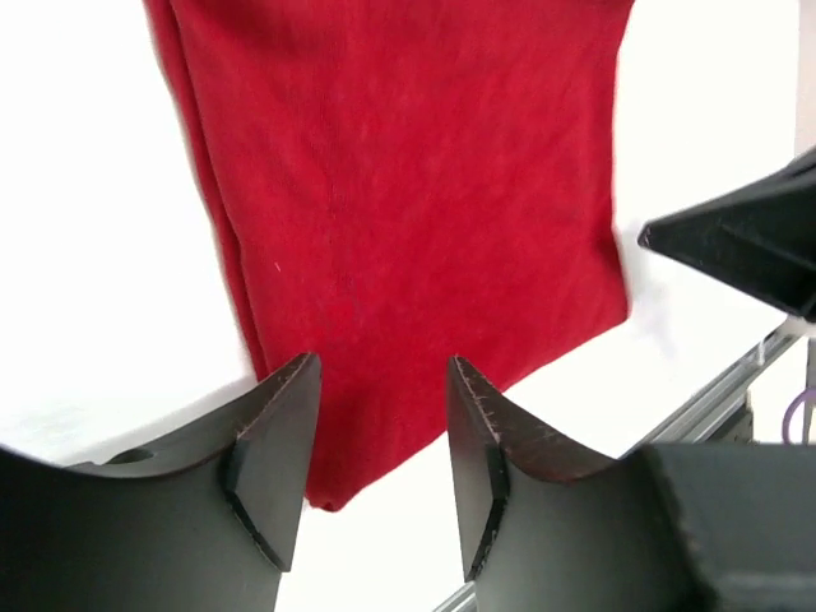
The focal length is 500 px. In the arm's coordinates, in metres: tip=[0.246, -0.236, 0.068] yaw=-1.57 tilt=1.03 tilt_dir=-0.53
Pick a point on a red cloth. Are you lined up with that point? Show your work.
Red cloth: pixel (408, 191)
Going straight down, the gripper lands at: (305, 351)
Gap right in the picture ~ 0.047 m
Gap up in the picture ~ 0.063 m
Picture right, in the arm's axes = (cos(yaw), sin(yaw)) = (cos(-1.57), sin(-1.57)) = (0.001, -1.000)
Picture up, in the arm's axes = (-sin(yaw), cos(yaw)) = (1.000, 0.001)
Move = gap right * picture right + gap up * picture up = 0.047 * (0.001, -1.000) + 0.063 * (1.000, 0.001) = (0.063, -0.047) m
Target = tip + move = (0.246, -0.236) + (0.063, -0.047) = (0.309, -0.283) m
Length of the move = sqrt(0.063**2 + (-0.047)**2) = 0.079 m
Lined up (within 0.02 m)? 0.079 >= 0.02, so no
